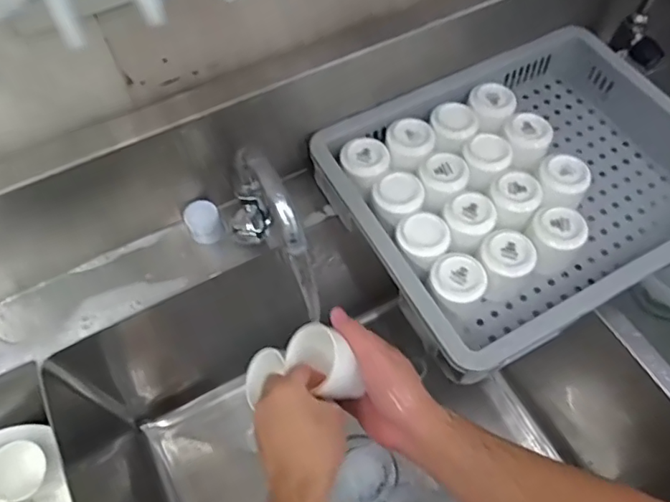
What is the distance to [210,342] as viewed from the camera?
3.426ft

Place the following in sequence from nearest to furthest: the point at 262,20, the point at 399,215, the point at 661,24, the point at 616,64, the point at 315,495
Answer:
the point at 315,495 < the point at 262,20 < the point at 399,215 < the point at 616,64 < the point at 661,24

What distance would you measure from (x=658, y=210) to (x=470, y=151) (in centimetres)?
26.6

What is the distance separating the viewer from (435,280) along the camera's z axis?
601 mm

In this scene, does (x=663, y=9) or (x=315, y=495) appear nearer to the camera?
(x=315, y=495)

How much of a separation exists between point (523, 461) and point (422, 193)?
0.34 metres

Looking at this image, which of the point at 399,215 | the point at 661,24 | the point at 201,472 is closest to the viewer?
the point at 399,215

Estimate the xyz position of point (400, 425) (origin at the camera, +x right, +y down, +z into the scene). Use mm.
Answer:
(59, 156, 487)

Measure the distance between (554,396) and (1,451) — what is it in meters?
0.81

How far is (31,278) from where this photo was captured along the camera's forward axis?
2.191 feet

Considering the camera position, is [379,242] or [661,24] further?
[661,24]

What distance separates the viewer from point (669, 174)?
29.16 inches

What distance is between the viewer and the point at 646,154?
2.490ft

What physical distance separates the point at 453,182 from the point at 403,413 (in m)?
0.31

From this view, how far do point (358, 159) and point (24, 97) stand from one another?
0.37 metres

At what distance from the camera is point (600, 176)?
2.454 feet

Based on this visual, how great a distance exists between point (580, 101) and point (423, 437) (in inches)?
23.06

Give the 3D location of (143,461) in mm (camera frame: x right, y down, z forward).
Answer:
(-311, 341, 882)

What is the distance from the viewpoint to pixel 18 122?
0.54m

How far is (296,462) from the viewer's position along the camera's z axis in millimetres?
447

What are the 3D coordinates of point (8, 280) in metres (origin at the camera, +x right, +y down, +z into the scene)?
(-0.393, 0.036, 0.656)

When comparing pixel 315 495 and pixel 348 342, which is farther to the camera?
pixel 348 342

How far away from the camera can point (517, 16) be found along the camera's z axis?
800 mm
